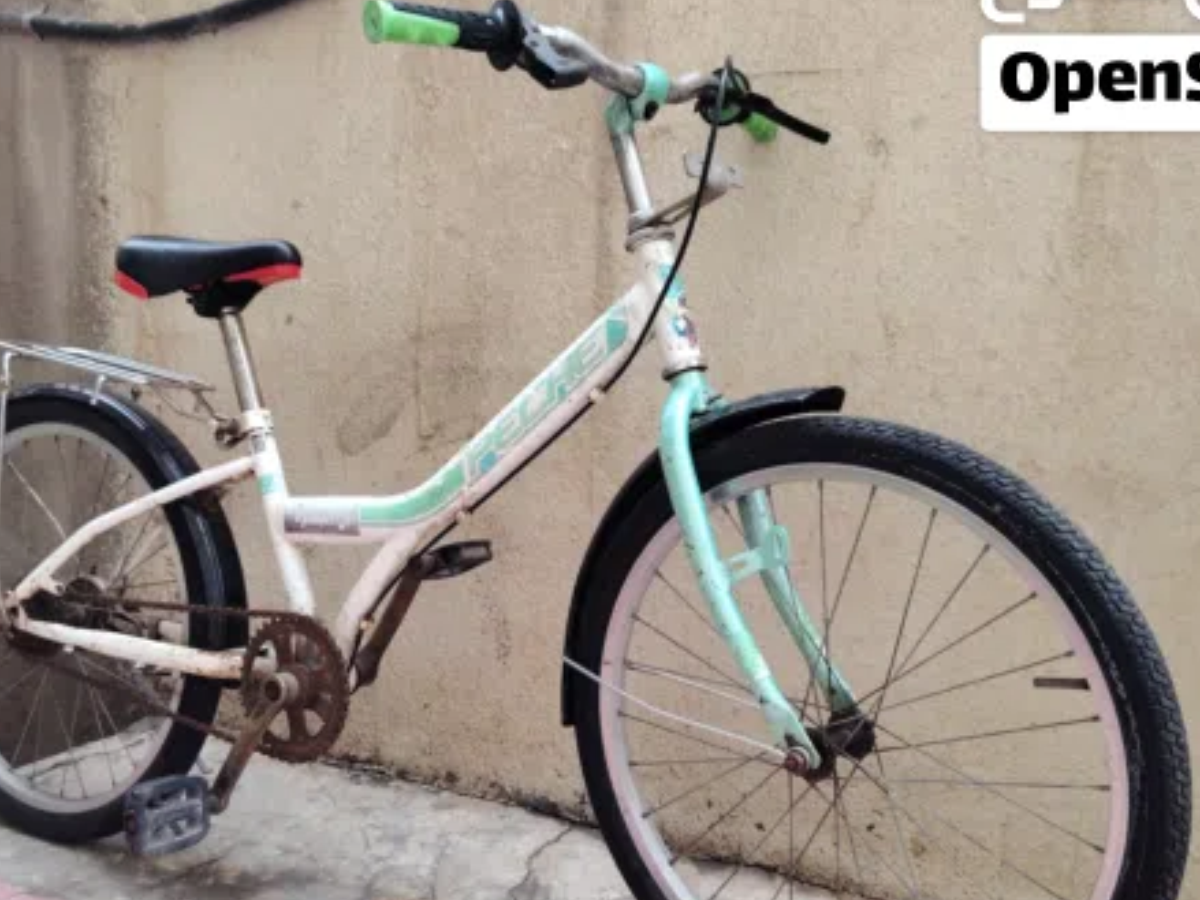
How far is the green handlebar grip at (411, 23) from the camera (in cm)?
95.2
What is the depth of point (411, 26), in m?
0.936
